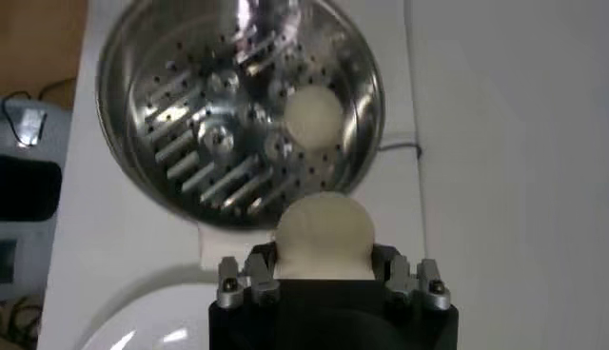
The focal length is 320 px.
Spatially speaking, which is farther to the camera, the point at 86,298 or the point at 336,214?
the point at 86,298

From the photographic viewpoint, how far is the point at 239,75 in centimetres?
40.0

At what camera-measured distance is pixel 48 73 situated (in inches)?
45.98

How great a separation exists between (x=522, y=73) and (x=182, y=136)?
0.43m

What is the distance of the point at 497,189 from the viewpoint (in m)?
0.43

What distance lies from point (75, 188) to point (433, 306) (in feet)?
1.68

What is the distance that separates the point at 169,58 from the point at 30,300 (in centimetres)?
111.2

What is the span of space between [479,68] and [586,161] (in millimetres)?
213

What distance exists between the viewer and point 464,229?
49.1cm

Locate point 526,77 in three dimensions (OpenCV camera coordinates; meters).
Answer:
(0.275, -0.127, 0.393)

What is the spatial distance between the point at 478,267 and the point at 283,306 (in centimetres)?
41.8

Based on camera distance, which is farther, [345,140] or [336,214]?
[345,140]

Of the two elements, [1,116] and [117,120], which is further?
[1,116]

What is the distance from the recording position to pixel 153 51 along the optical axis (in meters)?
0.38

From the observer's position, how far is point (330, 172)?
1.331ft

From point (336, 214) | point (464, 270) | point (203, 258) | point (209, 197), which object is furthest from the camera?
point (464, 270)

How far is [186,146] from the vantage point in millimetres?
370

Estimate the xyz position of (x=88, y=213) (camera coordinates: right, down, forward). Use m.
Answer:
(-0.324, 0.051, 0.460)

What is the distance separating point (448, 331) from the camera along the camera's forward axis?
0.14 meters

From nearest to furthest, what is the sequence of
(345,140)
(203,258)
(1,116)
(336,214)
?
(336,214), (203,258), (345,140), (1,116)

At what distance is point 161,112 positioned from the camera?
0.37 metres

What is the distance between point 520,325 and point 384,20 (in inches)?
22.91

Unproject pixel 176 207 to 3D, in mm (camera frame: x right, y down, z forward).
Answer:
(-125, 28, 299)
